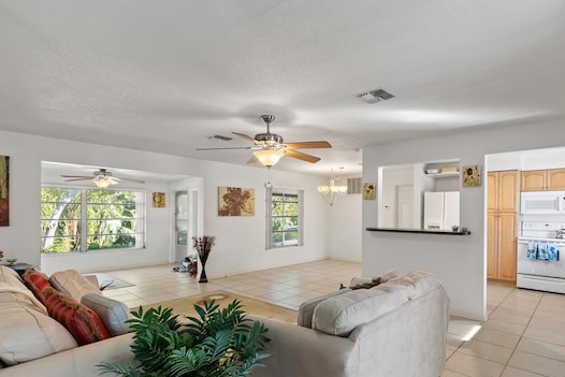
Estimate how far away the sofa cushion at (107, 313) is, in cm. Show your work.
Opposite edges: (90, 293), (126, 333)
Actual span: about 32.3 cm
Span in pixels = sqrt((126 - 90)^2 + (333 - 293)^2) = 54 px
Focal length: about 310 px
Distance from the camera = focal length * actual span / span in pixels = 310 * 32.3 / 54 = 185.4 cm
